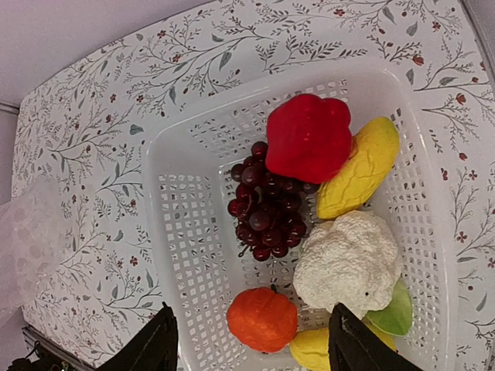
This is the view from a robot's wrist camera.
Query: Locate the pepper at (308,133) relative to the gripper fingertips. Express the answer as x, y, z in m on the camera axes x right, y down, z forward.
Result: (0.040, -0.088, 0.085)
